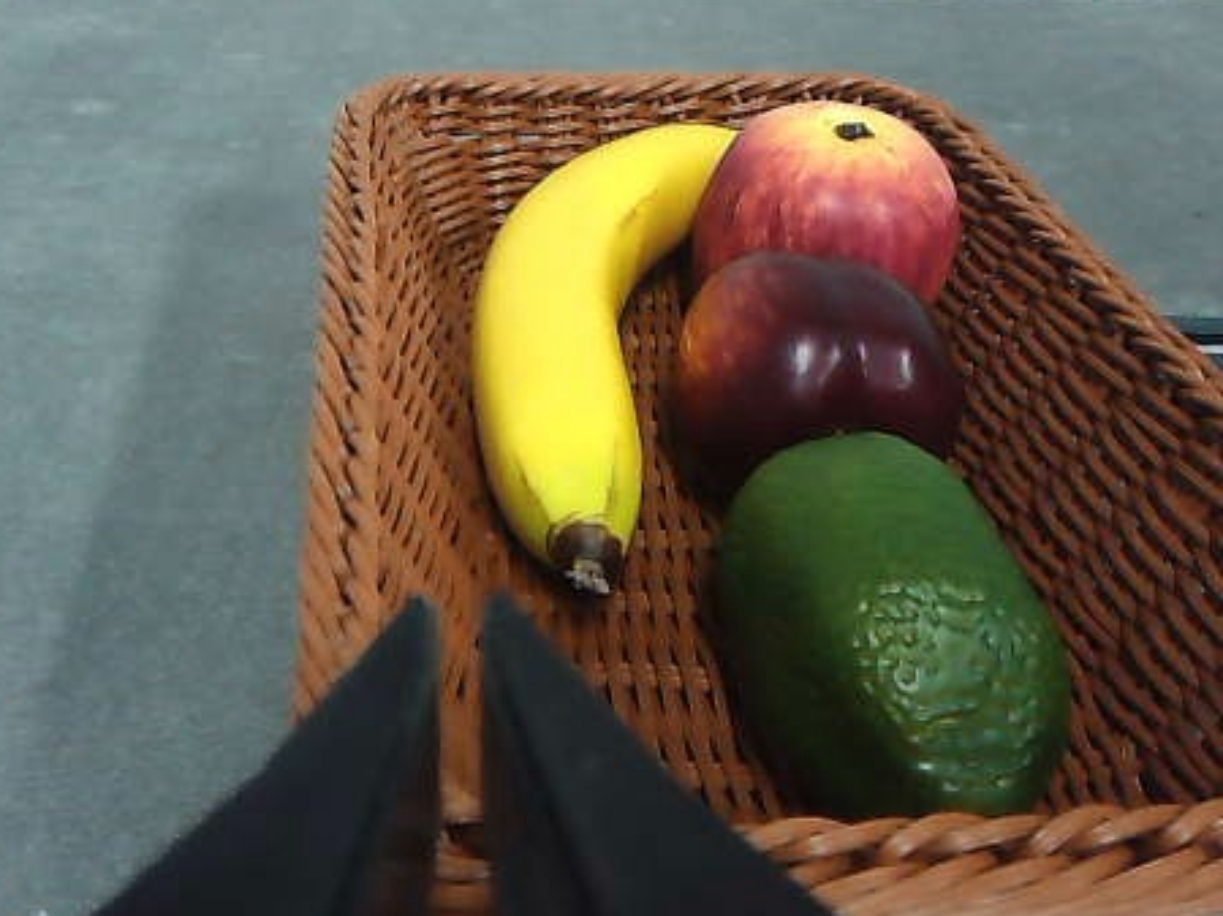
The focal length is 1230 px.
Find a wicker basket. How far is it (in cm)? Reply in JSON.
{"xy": [390, 471], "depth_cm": 24.7}
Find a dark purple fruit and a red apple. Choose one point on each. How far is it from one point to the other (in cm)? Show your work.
Dark purple fruit: at (813, 360), depth: about 27.0 cm
Red apple: at (827, 188), depth: about 31.7 cm
Difference across the image: about 4.6 cm
Depth difference = 31.7 - 27.0 = 4.7 cm
Distance = sqrt(difference across the image^2 + depth difference^2) = sqrt(4.6^2 + 4.7^2) = 6.6 cm
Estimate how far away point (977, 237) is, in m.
0.342
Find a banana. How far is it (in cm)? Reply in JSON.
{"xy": [563, 349], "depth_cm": 28.9}
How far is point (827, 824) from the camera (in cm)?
17.2
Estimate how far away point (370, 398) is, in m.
0.252
